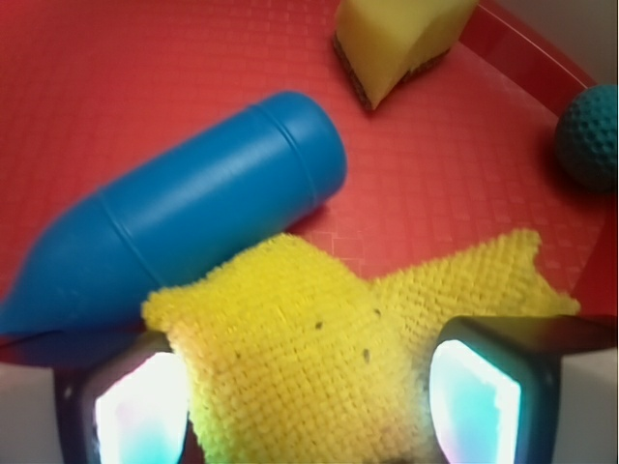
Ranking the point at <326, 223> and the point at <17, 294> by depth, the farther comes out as the point at <326, 223>.
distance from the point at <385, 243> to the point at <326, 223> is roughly 0.02 m
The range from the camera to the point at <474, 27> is 0.14 m.
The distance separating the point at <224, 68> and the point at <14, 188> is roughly 0.09 m.
